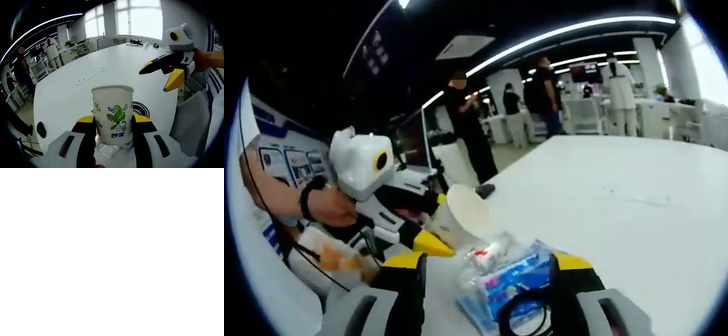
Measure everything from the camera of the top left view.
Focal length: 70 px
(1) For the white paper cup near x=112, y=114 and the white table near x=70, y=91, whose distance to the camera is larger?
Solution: the white table
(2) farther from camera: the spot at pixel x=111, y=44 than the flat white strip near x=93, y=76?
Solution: yes
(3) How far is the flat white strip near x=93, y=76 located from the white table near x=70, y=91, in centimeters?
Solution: about 19.7 cm
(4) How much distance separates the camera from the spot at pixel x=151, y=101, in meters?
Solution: about 0.327 m
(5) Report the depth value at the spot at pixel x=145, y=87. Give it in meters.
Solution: about 0.400 m
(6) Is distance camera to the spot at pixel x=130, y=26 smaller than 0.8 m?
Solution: no
